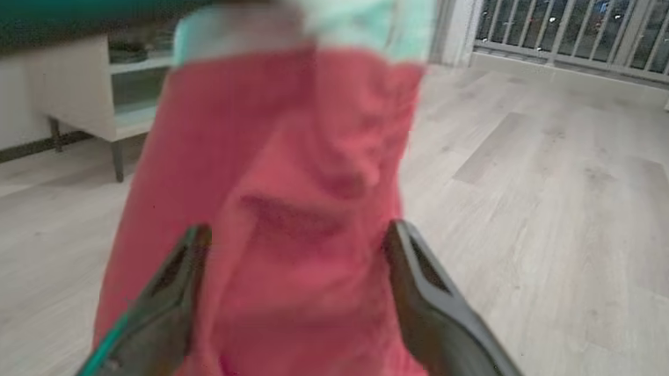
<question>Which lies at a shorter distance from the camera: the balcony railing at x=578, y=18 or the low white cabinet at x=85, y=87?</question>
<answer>The low white cabinet is nearer.</answer>
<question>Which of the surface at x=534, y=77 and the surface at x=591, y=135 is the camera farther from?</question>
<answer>The surface at x=534, y=77.</answer>
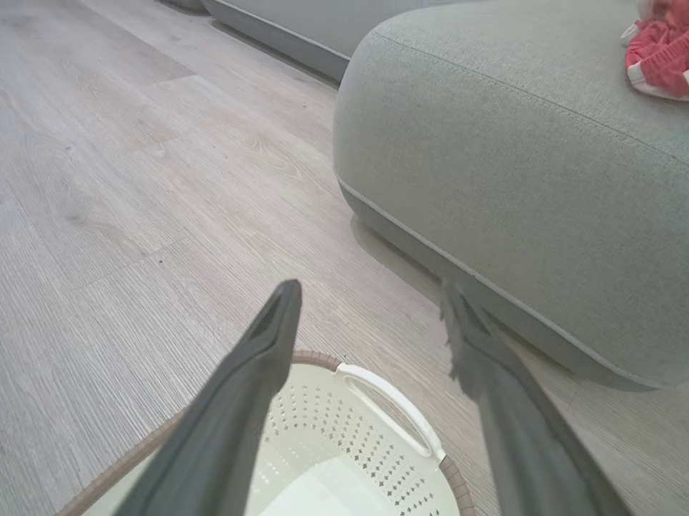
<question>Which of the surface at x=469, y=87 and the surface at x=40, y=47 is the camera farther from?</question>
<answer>The surface at x=40, y=47.</answer>
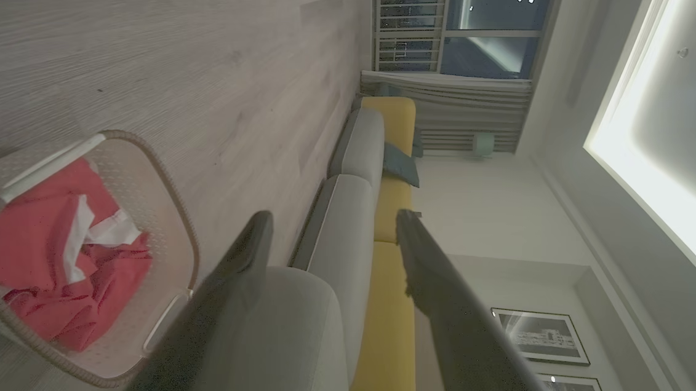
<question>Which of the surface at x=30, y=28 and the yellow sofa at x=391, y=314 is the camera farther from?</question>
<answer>The yellow sofa at x=391, y=314.</answer>
